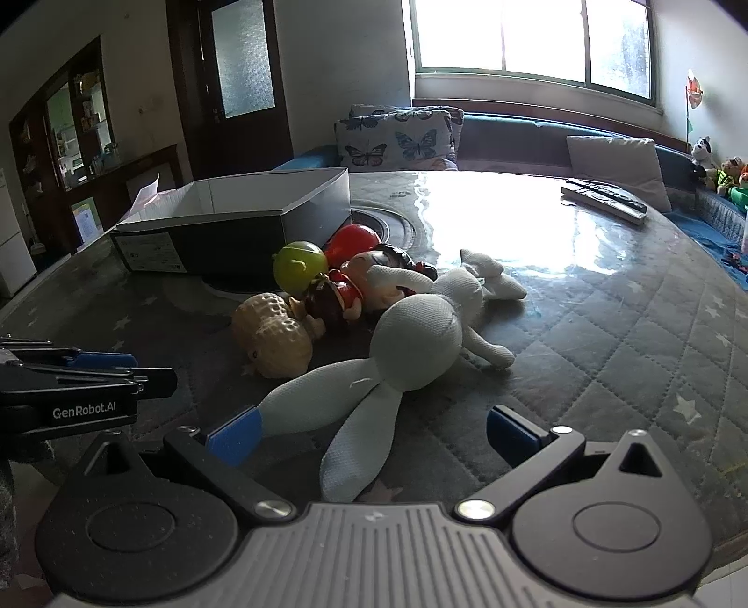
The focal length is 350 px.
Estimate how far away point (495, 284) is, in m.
0.281
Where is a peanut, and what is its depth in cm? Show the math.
Pixel: (271, 335)
Opposite edges: (248, 354), (297, 320)
Size in pixels = √((297 − 248)² + (354 − 320)²) = 60 px
Real size ≈ 4.0 cm
Distance = focal length × real size ÷ size in pixels = 350 × 4.0 ÷ 60 = 23.3 cm
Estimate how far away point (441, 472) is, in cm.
17.5
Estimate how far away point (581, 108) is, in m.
1.812
